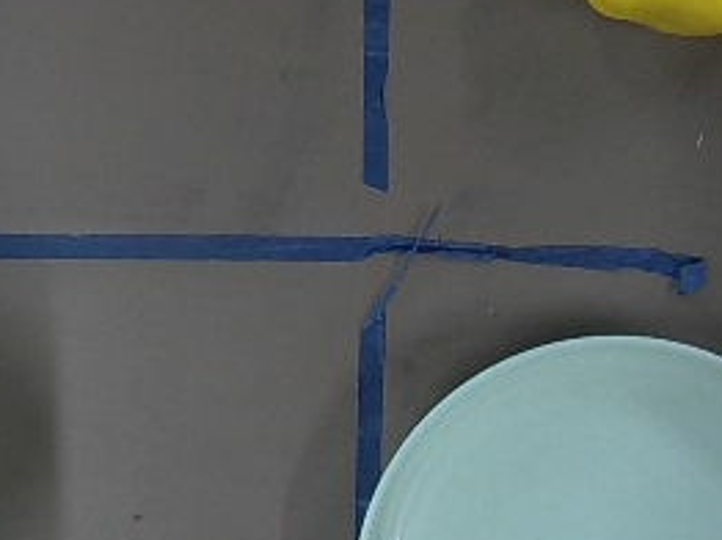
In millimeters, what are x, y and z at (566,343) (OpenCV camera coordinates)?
(79, 28, 506)

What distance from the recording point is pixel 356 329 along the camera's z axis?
0.513 metres

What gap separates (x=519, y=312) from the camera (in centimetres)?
52.0

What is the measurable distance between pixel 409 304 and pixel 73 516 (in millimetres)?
159

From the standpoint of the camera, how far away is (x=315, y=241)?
508 mm

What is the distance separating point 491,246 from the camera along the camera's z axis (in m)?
0.516

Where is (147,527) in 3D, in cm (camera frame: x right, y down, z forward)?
(-8.6, 10.4, 51.1)

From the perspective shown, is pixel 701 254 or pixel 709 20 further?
pixel 701 254

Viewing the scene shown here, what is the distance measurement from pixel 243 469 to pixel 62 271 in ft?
0.353

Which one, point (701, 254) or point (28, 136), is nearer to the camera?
point (28, 136)

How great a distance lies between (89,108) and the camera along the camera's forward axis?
1.621ft

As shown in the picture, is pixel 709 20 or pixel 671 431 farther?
pixel 671 431

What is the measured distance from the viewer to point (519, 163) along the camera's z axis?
0.514 meters

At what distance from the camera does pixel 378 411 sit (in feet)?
1.698

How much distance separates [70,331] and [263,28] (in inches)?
5.58

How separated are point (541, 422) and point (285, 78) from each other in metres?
0.169

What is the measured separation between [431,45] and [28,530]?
25.1cm

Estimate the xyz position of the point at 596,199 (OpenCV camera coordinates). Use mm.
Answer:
(93, -28, 519)

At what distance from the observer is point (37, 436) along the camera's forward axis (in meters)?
0.503

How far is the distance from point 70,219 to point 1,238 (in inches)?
1.11

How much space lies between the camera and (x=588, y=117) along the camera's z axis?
1.692 feet
